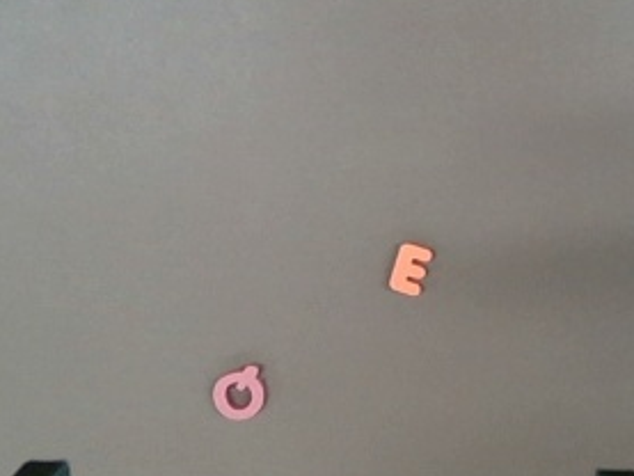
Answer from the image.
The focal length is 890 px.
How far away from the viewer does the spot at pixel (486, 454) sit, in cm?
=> 59.7 cm
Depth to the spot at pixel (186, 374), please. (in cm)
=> 60.0 cm
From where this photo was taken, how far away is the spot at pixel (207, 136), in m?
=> 0.569 m
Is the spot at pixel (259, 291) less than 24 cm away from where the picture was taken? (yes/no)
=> no
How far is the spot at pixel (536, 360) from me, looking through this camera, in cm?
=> 58.3 cm
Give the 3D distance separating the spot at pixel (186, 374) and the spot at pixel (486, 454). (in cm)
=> 20.6 cm
